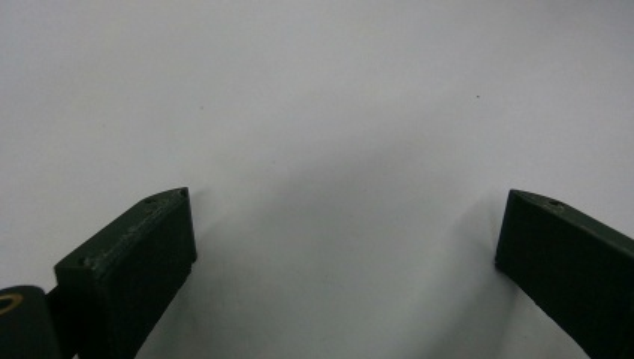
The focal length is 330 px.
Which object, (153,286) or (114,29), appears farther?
(114,29)

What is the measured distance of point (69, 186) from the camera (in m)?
0.112

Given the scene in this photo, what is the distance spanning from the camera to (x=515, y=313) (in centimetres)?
9.4

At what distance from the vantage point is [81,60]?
0.137m

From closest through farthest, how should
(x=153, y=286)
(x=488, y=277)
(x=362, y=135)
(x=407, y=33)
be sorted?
(x=153, y=286)
(x=488, y=277)
(x=362, y=135)
(x=407, y=33)

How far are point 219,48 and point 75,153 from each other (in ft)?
0.228

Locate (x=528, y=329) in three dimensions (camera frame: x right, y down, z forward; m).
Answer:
(0.060, 0.043, 0.091)

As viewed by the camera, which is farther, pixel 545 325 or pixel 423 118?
pixel 423 118

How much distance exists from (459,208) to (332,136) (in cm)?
5.0

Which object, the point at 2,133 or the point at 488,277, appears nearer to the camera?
the point at 488,277

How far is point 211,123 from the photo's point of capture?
123 millimetres

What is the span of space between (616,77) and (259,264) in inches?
6.32

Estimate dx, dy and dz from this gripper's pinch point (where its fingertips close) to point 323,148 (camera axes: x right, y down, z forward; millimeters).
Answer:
(-7, -19, 4)

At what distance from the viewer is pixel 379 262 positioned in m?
0.100

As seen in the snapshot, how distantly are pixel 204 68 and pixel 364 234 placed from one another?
0.095 m

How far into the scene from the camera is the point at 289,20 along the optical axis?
14.8 centimetres

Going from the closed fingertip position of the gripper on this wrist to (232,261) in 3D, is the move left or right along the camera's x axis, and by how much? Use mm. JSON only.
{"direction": "left", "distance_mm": 36}

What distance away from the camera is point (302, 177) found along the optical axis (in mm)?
113

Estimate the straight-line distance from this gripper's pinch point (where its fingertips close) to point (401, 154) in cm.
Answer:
2.7

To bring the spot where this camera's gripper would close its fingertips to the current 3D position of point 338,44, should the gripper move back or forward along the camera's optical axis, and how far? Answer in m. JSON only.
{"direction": "forward", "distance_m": 0.028}

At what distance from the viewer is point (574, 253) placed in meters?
0.067

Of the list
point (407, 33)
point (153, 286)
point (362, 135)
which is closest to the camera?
point (153, 286)

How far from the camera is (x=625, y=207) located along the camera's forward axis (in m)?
0.108

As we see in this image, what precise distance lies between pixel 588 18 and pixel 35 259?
24.0cm

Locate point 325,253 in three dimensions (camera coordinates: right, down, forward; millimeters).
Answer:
(2, 23, 102)

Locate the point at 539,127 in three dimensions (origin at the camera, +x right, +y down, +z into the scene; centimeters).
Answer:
(8.4, -2.0, 12.2)

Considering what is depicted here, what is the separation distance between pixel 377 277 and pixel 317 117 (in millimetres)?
62
